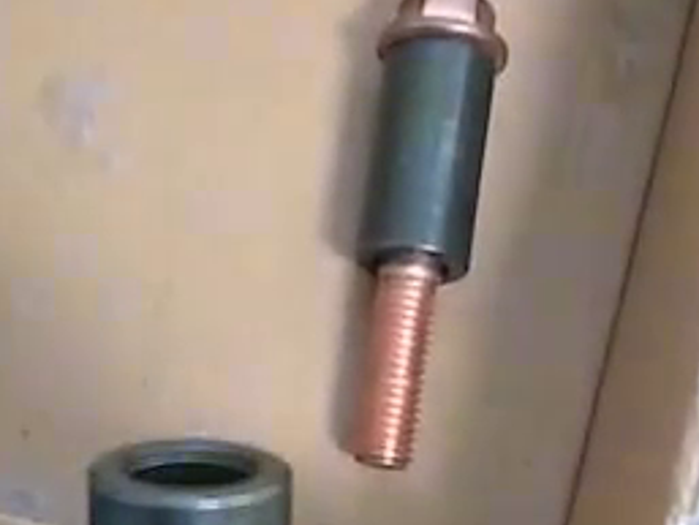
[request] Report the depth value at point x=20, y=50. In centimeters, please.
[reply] About 21.5 cm from the camera.
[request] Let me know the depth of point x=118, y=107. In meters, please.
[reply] Close to 0.212 m.
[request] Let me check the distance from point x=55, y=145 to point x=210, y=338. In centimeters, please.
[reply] My estimate is 4.4 cm.
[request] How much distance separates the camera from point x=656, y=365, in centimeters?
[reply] 16.7 cm, roughly.
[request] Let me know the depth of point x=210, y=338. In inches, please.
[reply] About 7.8 in from the camera.
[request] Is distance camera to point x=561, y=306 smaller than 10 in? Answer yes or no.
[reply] Yes.
